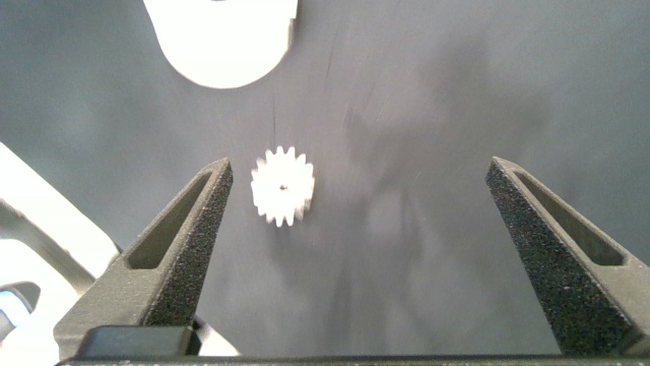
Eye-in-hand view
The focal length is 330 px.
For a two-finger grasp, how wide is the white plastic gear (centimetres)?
About 5.4 cm, judging by the image.
